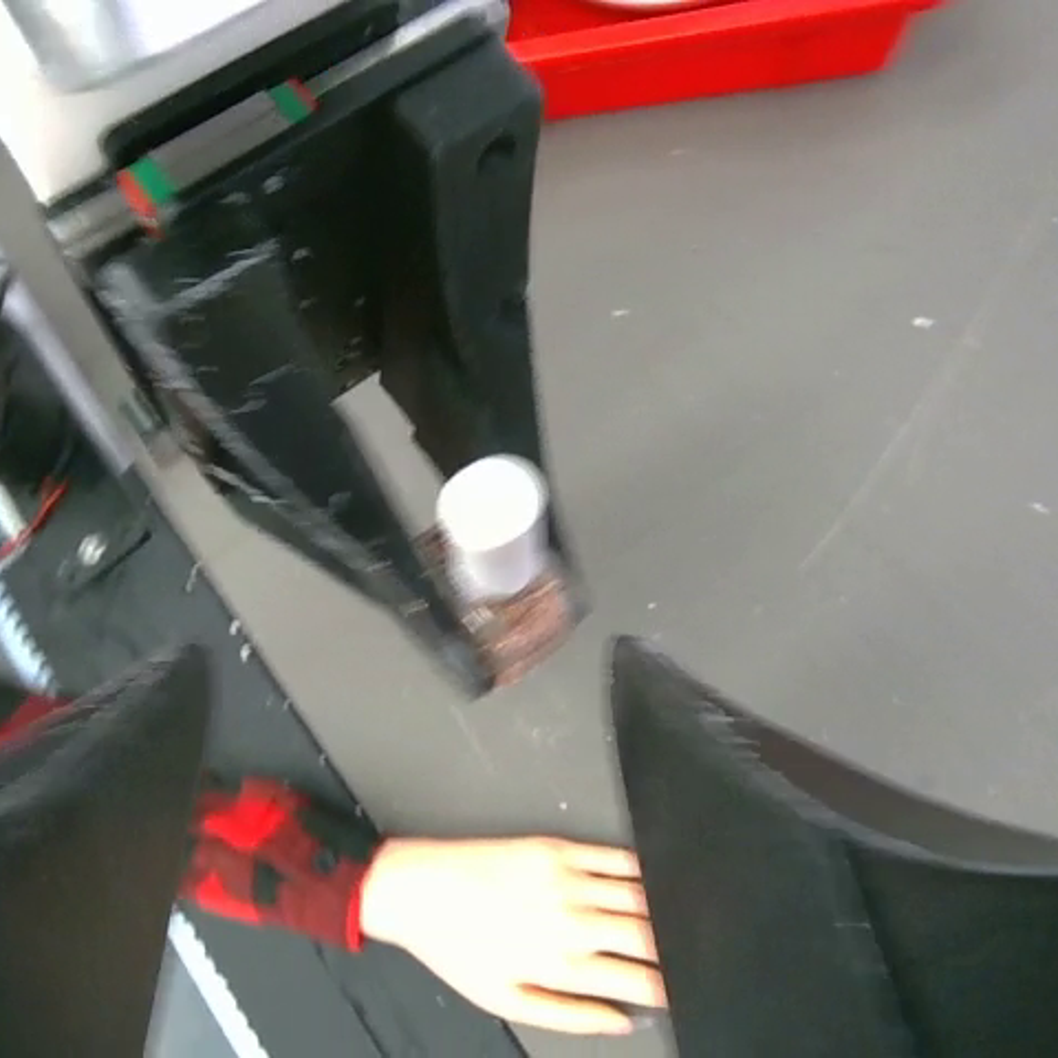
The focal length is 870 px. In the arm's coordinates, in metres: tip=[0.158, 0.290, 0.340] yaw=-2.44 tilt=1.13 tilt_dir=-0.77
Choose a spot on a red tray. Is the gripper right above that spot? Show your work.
Red tray: pixel (598, 56)
Going straight down, the gripper lands at: (449, 673)
Error right in the image ~ 0.045 m
Error up in the image ~ 0.337 m
Image right, in the arm's axes = (cos(yaw), sin(yaw)) = (cos(-2.44), sin(-2.44)) = (-0.764, -0.645)
Image up, in the arm's axes = (-sin(yaw), cos(yaw)) = (0.645, -0.764)
Move = error right * image right + error up * image up = 0.045 * (-0.764, -0.645) + 0.337 * (0.645, -0.764) = (0.183, -0.286) m
Goal = tip + move = (0.158, 0.290) + (0.183, -0.286) = (0.341, 0.004) m
Distance to move = sqrt(0.183**2 + (-0.286)**2) = 0.340 m
Lined up (within 0.02 m)? 0.340 >= 0.02, so no
